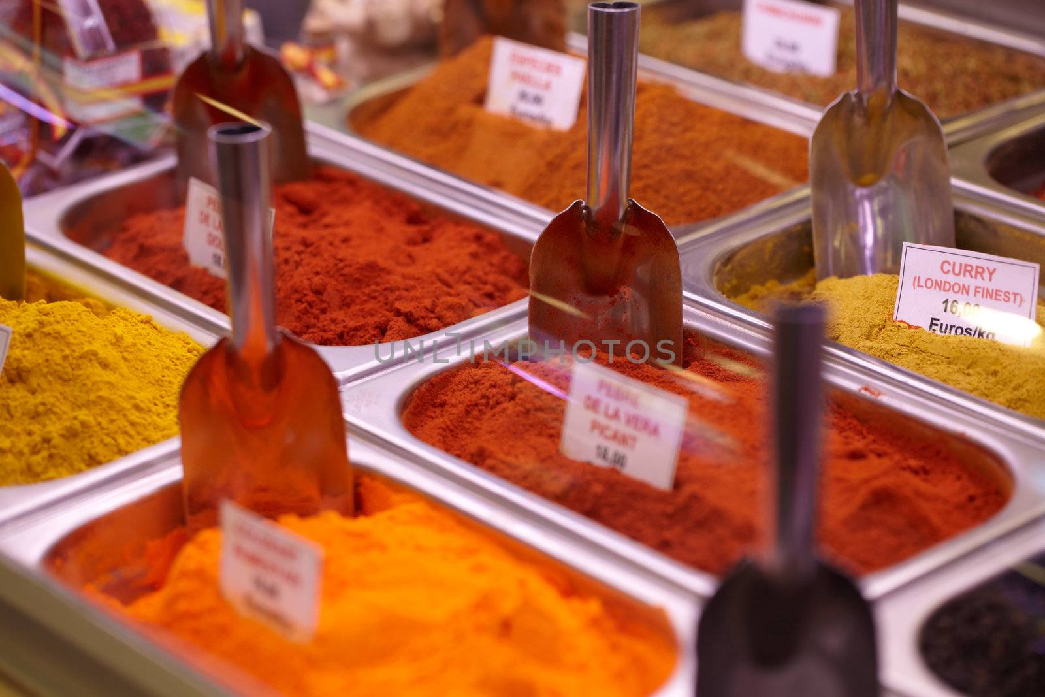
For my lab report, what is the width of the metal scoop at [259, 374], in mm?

I'd put it at 73 mm.

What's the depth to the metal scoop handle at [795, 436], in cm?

It's 74.6 cm away.

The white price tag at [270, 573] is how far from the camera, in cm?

Somewhere near 88.1 cm.

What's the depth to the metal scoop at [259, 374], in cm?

95.4 cm from the camera.

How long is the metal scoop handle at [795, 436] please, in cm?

It measures roughly 10.8 cm.

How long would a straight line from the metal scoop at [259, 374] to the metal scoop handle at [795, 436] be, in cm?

I'd say 32.0 cm.

